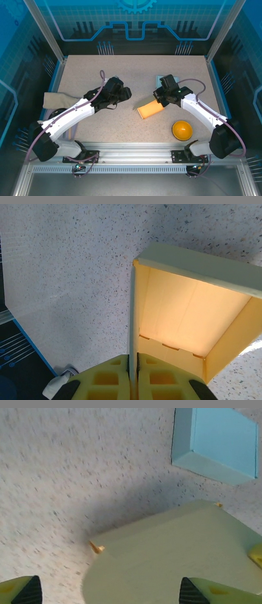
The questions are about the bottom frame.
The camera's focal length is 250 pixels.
right shift needed to reach the light blue box at pixel (217, 437)?
=> yes
